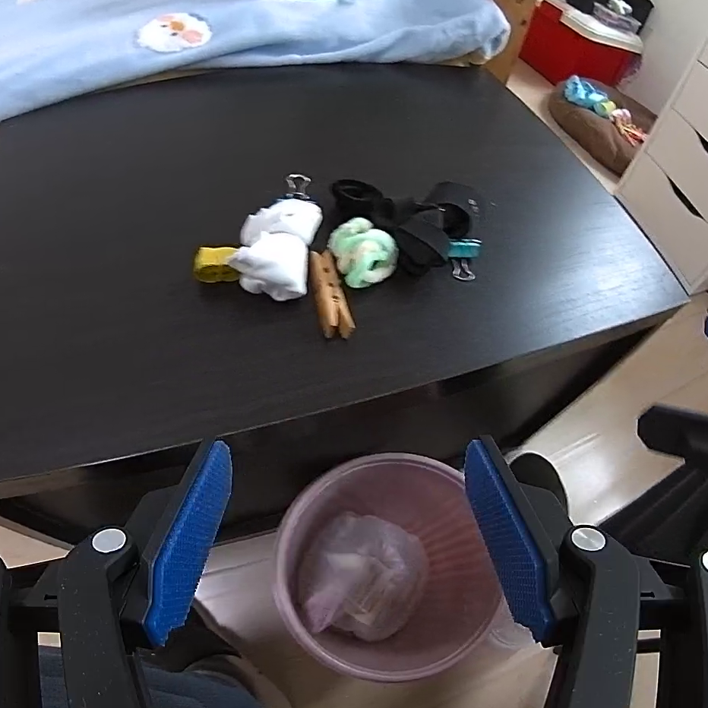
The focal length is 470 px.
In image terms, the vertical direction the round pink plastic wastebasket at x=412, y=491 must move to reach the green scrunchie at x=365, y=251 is up.
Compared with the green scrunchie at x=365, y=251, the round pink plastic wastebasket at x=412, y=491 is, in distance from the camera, farther.
